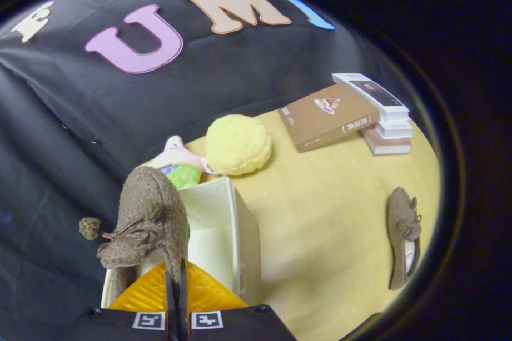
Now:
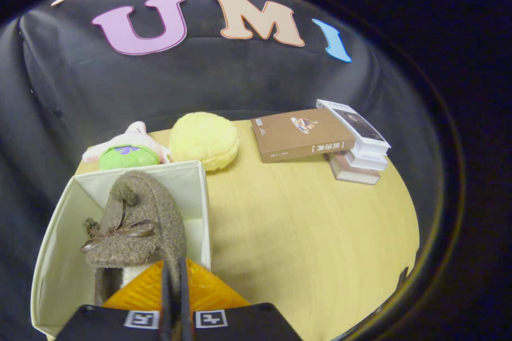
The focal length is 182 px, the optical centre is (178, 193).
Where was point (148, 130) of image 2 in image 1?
[185, 142]
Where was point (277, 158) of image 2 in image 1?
[312, 145]
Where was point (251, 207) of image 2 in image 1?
[295, 201]
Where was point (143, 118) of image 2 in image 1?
[179, 129]
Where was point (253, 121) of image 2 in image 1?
[280, 112]
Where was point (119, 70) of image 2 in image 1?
[138, 90]
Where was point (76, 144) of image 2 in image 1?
[125, 168]
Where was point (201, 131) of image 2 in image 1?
[231, 136]
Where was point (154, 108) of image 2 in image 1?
[186, 118]
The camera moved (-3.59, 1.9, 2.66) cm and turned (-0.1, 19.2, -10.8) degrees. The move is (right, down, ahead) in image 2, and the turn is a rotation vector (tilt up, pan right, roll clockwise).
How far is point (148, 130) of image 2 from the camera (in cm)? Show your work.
Same point in image 1: (185, 142)
Lens distortion: too large to triangulate
Estimated depth ≈ 70.3 cm
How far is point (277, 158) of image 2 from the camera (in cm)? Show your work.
Same point in image 1: (312, 145)
Lens distortion: too large to triangulate
Estimated depth ≈ 38.4 cm
